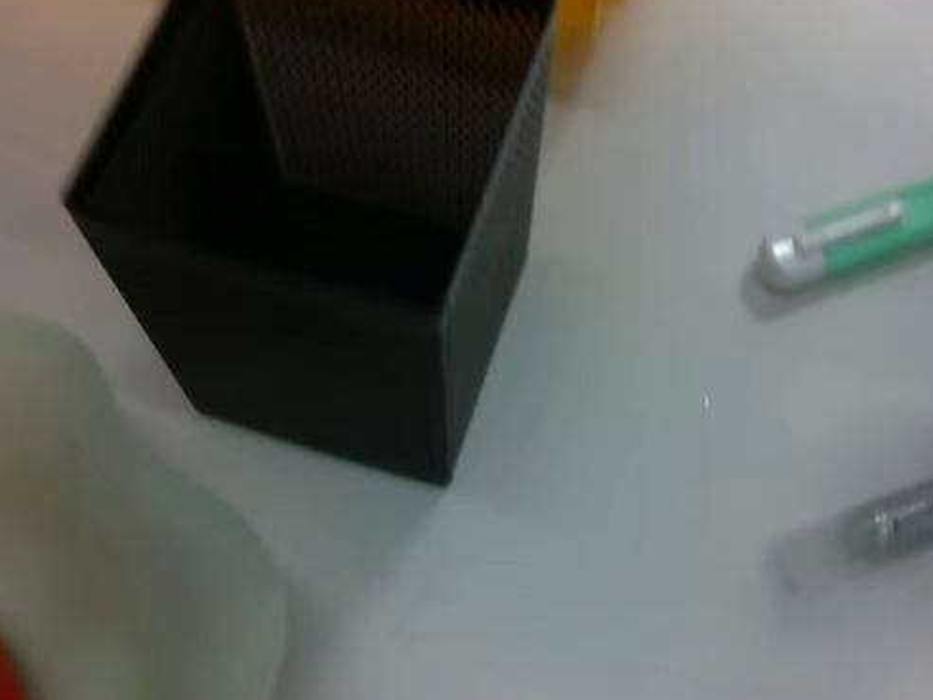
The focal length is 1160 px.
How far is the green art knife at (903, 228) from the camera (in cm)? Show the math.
Actual span ≈ 1.6 cm
Opposite edges: (891, 192), (910, 250)
Apparent span = √((910 − 891)² + (250 − 192)²) = 61 px
Depth = focal length × actual span ÷ apparent span = 1160 × 1.6 ÷ 61 = 30.4 cm
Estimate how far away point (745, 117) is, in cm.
33.3
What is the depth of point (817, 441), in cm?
29.6
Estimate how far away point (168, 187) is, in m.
0.245
